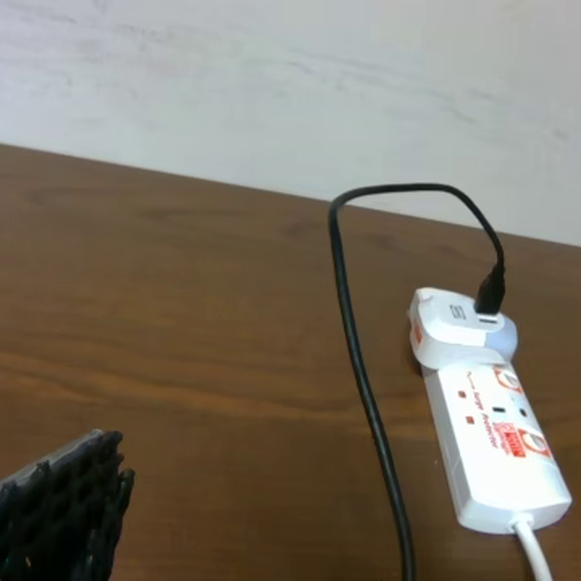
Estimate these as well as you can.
The distance from the camera to the white power strip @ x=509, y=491 comes out to 28.4 cm.
Measured sideways from the fingers, the position of the white power strip is 7.5 cm to the right.
